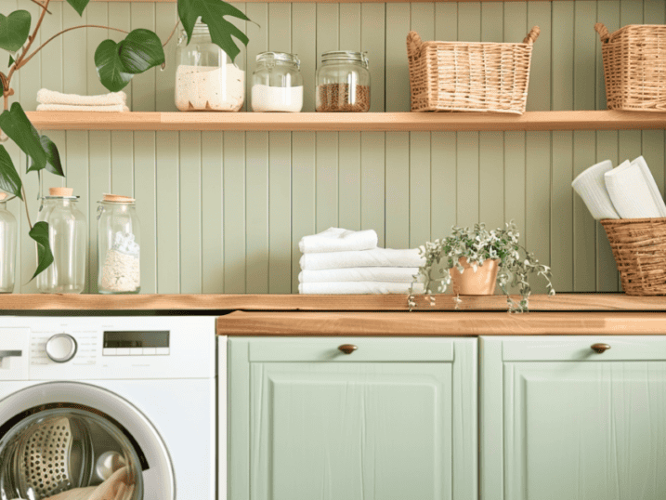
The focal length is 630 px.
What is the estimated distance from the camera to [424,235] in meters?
2.16

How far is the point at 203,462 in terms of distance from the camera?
151 cm

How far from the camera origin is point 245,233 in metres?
2.15

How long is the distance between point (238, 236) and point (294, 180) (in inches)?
10.8

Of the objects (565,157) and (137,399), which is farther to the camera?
(565,157)

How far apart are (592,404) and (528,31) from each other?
130 centimetres

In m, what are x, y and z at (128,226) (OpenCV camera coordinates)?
(-0.64, -0.07, 1.95)

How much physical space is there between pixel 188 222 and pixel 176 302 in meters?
0.53

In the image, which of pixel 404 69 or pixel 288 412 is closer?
pixel 288 412

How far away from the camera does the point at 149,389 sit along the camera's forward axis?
1509 mm

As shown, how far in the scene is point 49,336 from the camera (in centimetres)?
152

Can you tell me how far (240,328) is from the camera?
5.17ft

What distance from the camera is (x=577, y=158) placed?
2.17 m

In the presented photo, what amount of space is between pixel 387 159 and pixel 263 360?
36.2 inches

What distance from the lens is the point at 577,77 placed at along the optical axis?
2.17 metres

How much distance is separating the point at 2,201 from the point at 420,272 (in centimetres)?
129

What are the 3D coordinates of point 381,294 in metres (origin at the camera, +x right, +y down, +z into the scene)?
(0.14, 0.13, 1.81)

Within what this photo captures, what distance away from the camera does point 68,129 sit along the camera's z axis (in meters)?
2.11

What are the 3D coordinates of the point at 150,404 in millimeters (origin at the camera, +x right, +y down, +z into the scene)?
(-441, 374, 1507)

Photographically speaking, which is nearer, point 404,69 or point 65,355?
point 65,355

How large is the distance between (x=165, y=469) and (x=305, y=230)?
37.1 inches
